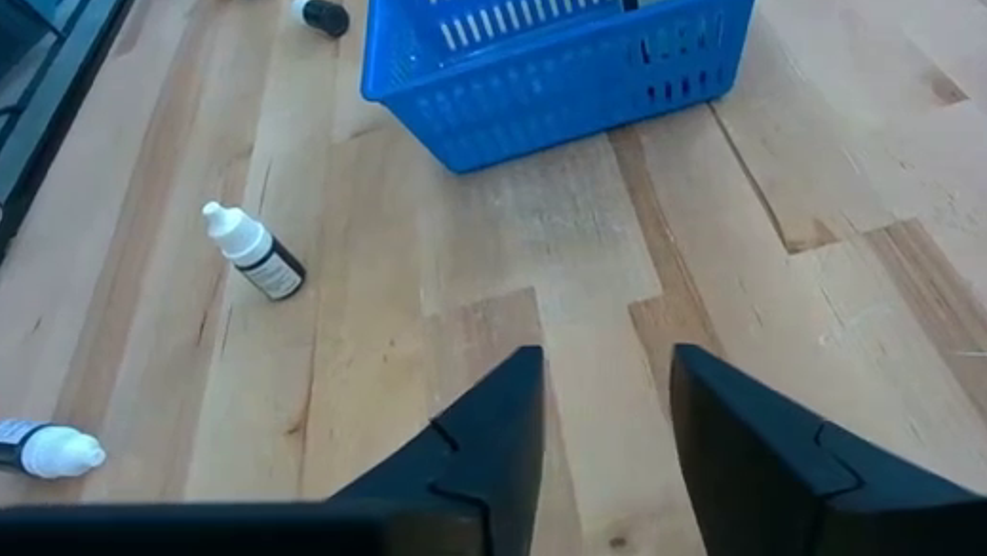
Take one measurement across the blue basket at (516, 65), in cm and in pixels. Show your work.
True size ≈ 14.6 cm
Edges: (366, 53), (740, 53)
Size in pixels = 740 − 366 = 374 px
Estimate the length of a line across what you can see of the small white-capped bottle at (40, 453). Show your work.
True size ≈ 1.7 cm
Edges: (36, 474), (46, 424)
Size in pixels = √((46 − 36)² + (474 − 424)²) = 51 px
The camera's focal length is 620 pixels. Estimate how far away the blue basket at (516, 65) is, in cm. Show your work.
Distance from the camera = focal length × true size / size in pixels = 620 × 14.6 / 374 = 24.2 cm
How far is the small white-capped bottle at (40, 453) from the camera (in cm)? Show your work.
Distance from the camera = focal length × true size / size in pixels = 620 × 1.7 / 51 = 20.7 cm
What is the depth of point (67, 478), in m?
0.226
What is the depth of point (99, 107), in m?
0.397
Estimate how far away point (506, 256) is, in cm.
23.8
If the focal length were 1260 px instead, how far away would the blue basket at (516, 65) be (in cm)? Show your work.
Distance from the camera = focal length × true size / size in pixels = 1260 × 14.6 / 374 = 49.2 cm
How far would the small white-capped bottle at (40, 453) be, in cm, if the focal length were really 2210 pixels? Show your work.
Distance from the camera = focal length × true size / size in pixels = 2210 × 1.7 / 51 = 73.7 cm
